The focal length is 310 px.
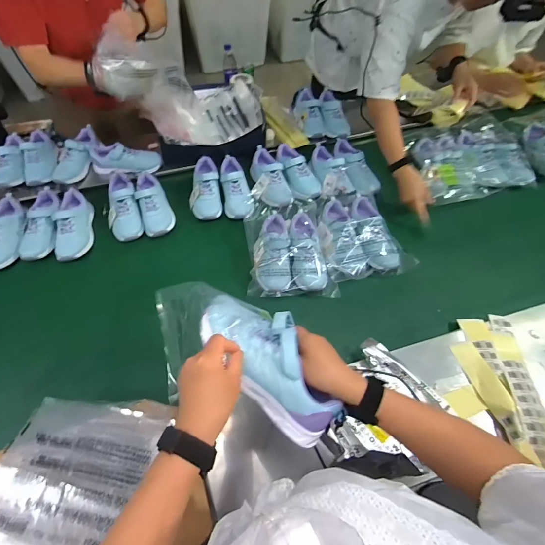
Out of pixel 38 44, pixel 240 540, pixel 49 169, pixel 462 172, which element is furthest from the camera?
pixel 462 172

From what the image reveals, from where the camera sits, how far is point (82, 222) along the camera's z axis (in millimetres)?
879

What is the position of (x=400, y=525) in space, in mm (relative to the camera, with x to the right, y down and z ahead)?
(87, 176, 235)

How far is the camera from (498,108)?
1542 millimetres

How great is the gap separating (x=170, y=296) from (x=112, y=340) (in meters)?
0.26

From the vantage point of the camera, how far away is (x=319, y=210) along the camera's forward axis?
0.96 metres

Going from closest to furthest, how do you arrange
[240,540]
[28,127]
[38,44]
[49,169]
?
[240,540] < [38,44] < [49,169] < [28,127]

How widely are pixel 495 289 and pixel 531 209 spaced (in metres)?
0.30

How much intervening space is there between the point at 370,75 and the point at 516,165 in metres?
0.57

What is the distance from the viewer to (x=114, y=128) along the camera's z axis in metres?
1.11

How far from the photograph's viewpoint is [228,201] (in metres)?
0.97

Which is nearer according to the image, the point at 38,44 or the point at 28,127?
the point at 38,44

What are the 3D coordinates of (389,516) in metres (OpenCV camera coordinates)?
(0.082, 0.175, 0.241)

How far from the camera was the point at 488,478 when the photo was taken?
1.233ft

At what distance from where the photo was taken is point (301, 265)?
83.9 centimetres

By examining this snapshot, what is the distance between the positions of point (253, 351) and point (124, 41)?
89.1cm

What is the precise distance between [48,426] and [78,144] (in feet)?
2.83

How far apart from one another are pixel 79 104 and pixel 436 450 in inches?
52.64

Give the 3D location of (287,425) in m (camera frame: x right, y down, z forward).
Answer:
(0.016, 0.202, 0.426)

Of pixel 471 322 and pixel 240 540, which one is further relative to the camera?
pixel 471 322

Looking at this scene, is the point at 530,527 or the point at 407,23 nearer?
the point at 530,527

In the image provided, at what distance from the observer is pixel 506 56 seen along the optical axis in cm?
146.8

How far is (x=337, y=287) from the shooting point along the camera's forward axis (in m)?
0.87
